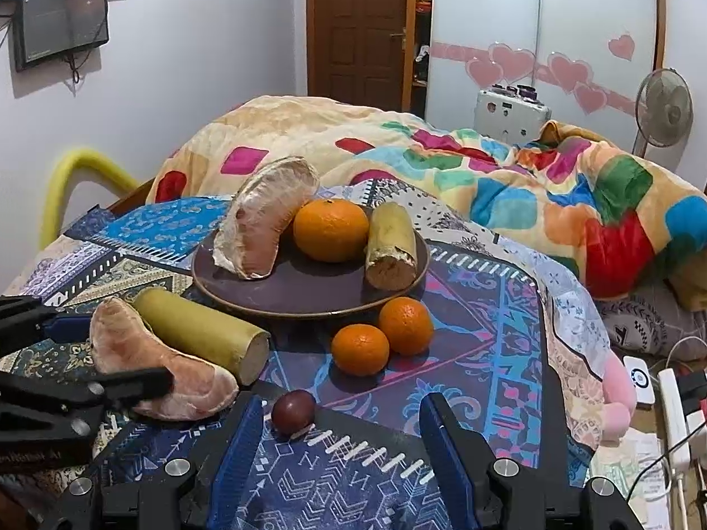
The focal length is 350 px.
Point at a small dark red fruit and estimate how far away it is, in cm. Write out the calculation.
Pixel: (294, 409)
Edge pixels: (272, 424), (314, 399)
Span in pixels = √((314 - 272)² + (424 - 399)²) = 49 px
Actual span ≈ 2.5 cm
Depth = focal length × actual span / span in pixels = 350 × 2.5 / 49 = 17.9 cm
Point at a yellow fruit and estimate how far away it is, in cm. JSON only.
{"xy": [328, 227], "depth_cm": 25.8}
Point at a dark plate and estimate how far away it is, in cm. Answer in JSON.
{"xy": [300, 285], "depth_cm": 26.0}
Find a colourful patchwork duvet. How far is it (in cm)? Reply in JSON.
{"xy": [595, 207], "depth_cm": 49.0}
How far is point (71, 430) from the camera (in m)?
0.09
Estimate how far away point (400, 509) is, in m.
0.14
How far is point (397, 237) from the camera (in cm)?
22.4
